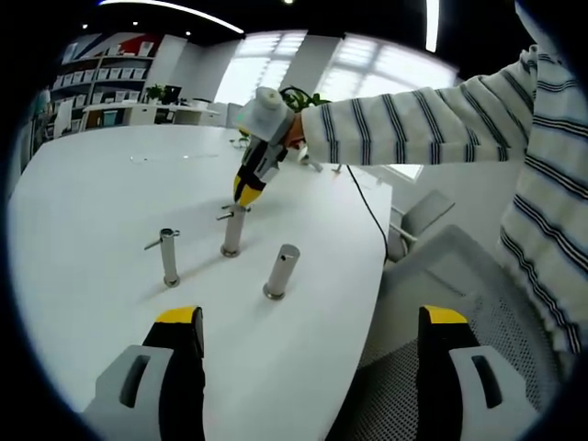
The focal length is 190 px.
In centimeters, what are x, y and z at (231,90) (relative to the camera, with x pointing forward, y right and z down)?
(305.1, -153.8, -273.5)

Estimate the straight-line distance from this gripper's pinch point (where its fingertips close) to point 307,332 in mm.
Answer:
87

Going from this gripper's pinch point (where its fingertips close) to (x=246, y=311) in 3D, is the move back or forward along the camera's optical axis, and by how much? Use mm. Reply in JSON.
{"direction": "forward", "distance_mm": 61}

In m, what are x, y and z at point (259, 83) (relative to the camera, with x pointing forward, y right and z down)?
(2.763, -0.871, -2.564)

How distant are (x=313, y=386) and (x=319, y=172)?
2.833 feet

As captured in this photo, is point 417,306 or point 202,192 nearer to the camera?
point 417,306

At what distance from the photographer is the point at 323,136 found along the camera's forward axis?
0.269 meters

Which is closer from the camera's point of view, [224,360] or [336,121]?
[224,360]

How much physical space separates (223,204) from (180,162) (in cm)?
23.6

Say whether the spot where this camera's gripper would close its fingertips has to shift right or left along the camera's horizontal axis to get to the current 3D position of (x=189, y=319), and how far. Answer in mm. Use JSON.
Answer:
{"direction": "left", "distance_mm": 62}

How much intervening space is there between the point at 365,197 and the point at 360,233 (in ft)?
1.395

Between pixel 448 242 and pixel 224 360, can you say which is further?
pixel 448 242

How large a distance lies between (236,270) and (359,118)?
0.259 meters

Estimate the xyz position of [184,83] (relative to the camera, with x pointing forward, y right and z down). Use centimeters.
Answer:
(339.5, -332.4, -382.4)

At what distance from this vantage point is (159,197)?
0.862 ft

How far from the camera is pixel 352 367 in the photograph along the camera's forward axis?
0.159m

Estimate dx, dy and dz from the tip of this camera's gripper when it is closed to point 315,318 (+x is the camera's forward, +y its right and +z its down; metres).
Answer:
(0.088, 0.005, 0.047)

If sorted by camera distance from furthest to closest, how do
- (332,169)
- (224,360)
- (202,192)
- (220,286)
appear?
(332,169), (202,192), (220,286), (224,360)

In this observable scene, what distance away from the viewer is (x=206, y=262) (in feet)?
0.680

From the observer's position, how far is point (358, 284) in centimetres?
28.8

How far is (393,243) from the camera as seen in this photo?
1350 millimetres

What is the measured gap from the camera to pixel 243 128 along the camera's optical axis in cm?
24.0

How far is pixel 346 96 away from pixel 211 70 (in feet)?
11.778

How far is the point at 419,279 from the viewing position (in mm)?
284

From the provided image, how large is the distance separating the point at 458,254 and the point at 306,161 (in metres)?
0.807

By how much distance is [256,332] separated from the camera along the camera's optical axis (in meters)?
0.162

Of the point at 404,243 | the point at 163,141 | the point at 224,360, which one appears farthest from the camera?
the point at 404,243
